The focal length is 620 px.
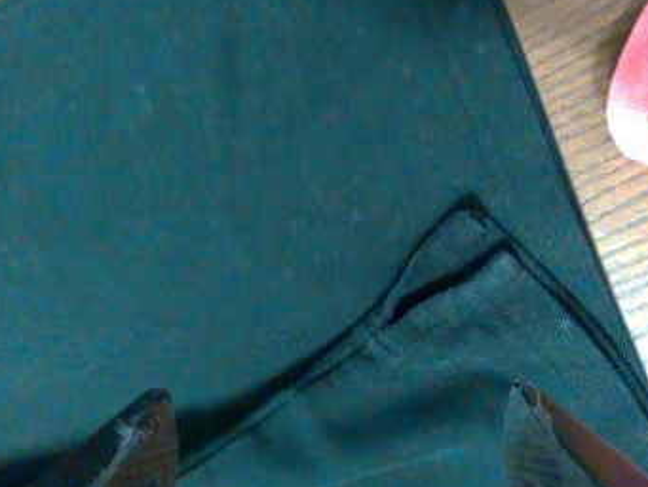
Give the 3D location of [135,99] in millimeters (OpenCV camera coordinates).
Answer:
(-66, -50, 214)

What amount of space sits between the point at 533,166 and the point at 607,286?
43 mm

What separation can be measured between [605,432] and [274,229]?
0.127 meters

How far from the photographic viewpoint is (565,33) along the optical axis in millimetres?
174

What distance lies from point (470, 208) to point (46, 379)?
7.13 inches

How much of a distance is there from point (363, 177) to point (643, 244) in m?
0.087

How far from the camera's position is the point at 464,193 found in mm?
193

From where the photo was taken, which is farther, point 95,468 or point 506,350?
point 506,350

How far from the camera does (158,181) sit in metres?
0.219

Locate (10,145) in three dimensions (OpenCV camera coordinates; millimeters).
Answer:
(-118, -37, 231)

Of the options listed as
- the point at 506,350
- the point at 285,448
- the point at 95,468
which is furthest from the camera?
the point at 285,448

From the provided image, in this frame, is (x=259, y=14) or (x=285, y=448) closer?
(x=259, y=14)

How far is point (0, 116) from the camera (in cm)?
22.9

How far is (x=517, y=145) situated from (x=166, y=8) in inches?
4.85

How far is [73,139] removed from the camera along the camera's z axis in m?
0.224

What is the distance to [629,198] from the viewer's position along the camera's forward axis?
0.592 feet

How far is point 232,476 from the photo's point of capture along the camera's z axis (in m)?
0.240

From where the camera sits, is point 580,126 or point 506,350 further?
point 506,350

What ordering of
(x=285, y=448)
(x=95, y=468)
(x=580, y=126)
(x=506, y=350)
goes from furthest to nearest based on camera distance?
1. (x=285, y=448)
2. (x=506, y=350)
3. (x=580, y=126)
4. (x=95, y=468)

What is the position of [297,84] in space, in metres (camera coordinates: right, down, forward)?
(-0.009, -0.052, 0.198)

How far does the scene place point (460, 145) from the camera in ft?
0.621

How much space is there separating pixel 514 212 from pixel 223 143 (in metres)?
0.098

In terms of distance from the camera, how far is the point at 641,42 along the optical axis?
0.530ft
